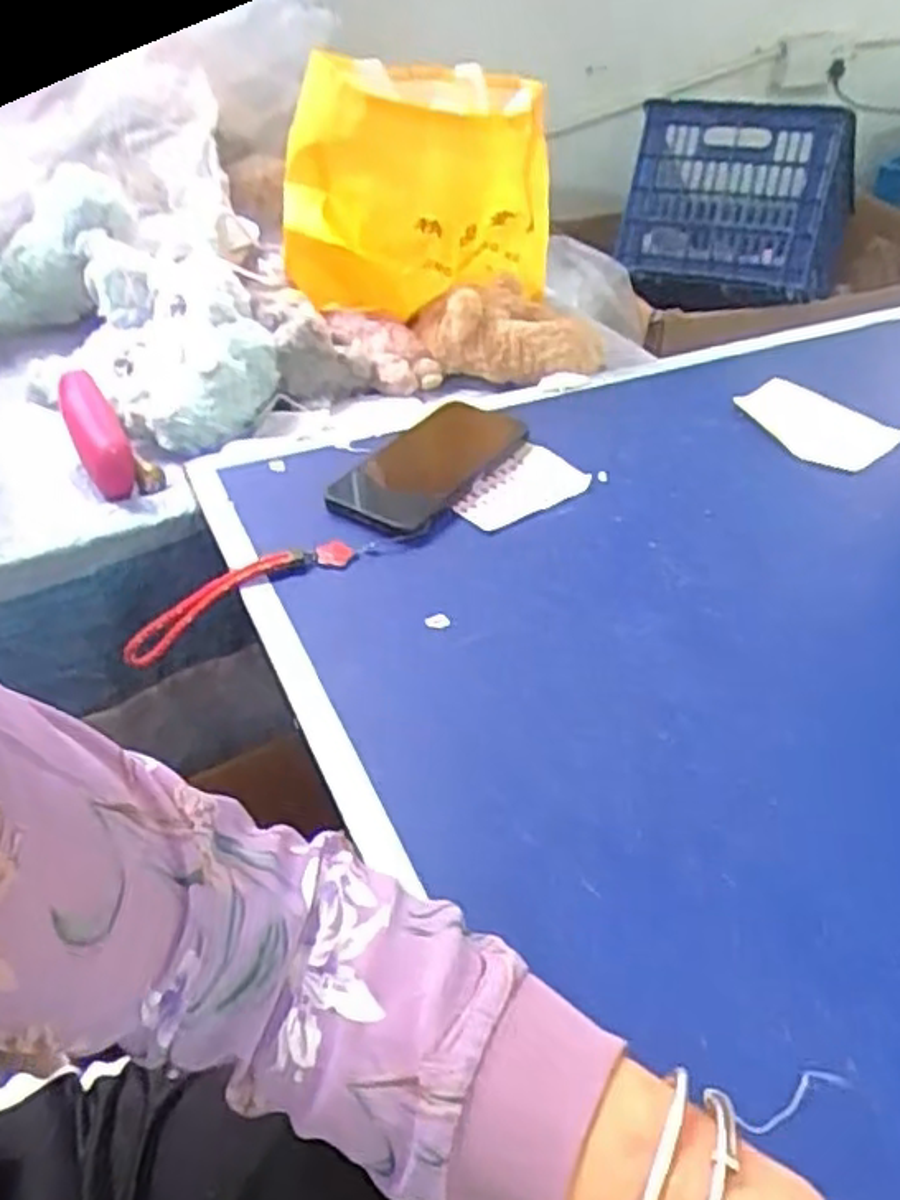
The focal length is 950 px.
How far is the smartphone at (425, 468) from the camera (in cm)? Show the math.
Opposite edges: (358, 522), (502, 411)
Real span across the view ~ 13.3 cm
Span in pixels = sqrt((502 - 358)**2 + (522 - 411)**2) = 182 px
Distance = focal length * real span / span in pixels = 950 * 13.3 / 182 = 69.4 cm
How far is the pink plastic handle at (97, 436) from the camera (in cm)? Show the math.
Opposite edges: (69, 371), (125, 500)
Real span across the view ~ 10.8 cm
Span in pixels = sqrt((125 - 69)**2 + (500 - 371)**2) = 141 px
Distance = focal length * real span / span in pixels = 950 * 10.8 / 141 = 72.8 cm
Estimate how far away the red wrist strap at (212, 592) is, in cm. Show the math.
Opposite edges: (122, 654), (344, 543)
Real span across the view ~ 15.5 cm
Span in pixels = sqrt((344 - 122)**2 + (654 - 543)**2) = 248 px
Distance = focal length * real span / span in pixels = 950 * 15.5 / 248 = 59.4 cm
